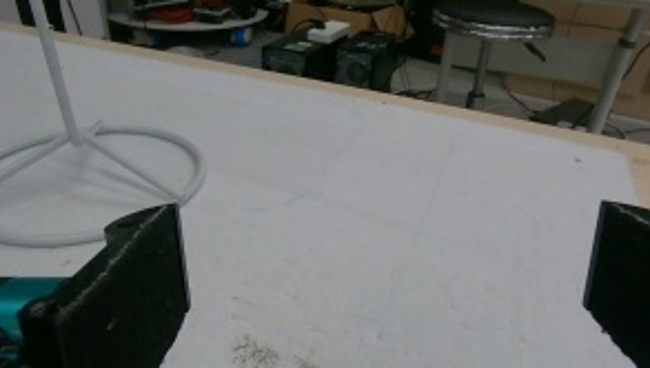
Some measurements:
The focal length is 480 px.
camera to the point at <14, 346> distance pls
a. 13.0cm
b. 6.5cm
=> b. 6.5cm
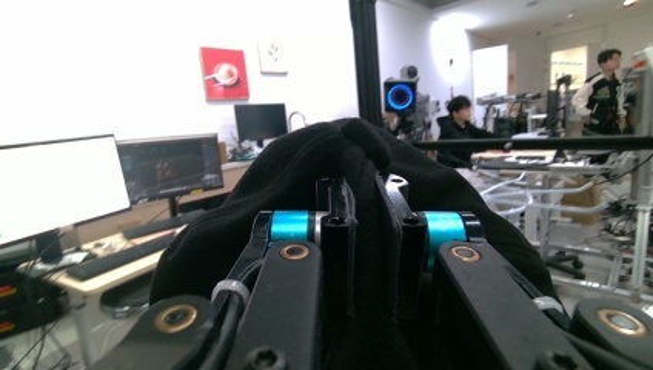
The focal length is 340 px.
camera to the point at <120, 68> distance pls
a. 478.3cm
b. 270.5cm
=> b. 270.5cm
